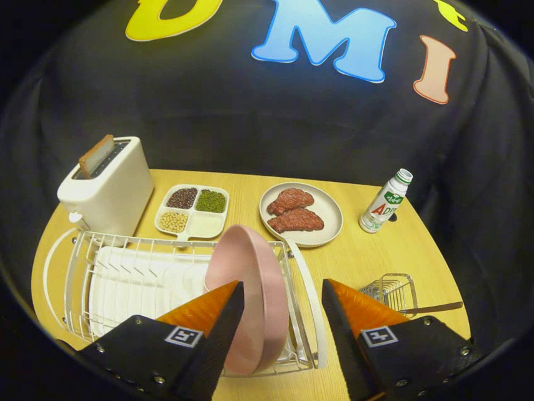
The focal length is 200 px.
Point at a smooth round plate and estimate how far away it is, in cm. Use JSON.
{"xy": [324, 207], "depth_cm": 52.7}
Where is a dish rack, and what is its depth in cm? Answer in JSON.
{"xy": [136, 276], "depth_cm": 27.2}
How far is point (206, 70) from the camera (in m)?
0.36
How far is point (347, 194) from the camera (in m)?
0.63
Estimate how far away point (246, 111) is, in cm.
46.9
